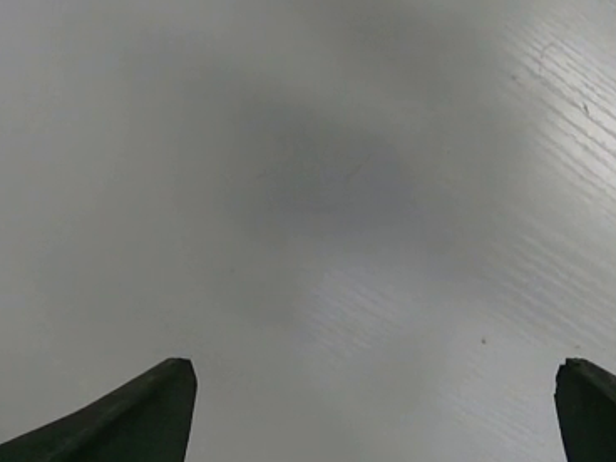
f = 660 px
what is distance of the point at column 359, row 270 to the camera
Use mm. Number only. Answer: 290
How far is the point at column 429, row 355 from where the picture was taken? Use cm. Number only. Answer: 29.3
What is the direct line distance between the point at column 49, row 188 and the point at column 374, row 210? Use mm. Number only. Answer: 149
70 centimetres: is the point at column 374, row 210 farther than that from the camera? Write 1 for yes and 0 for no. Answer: 0
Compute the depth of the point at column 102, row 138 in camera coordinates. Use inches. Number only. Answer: 11.9
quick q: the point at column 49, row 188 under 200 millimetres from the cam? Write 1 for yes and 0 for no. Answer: 0
